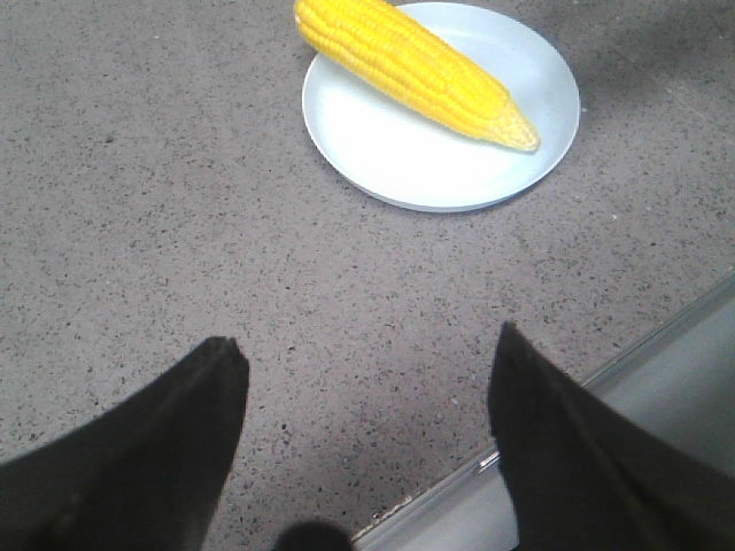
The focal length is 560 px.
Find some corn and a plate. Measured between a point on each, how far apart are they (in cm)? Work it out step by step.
Corn: pixel (381, 45), depth ≈ 35.3 cm
Plate: pixel (402, 157), depth ≈ 36.9 cm
Gap in the image plane ≈ 6.9 cm
Depth gap = 36.9 - 35.3 = 1.6 cm
Straight-line distance = √(gap in the image plane² + depth gap²) = √(6.9² + 1.6²) = 7.1 cm
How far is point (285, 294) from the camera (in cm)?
32.6
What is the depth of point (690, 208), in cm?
35.1
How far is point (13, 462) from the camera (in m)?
0.07
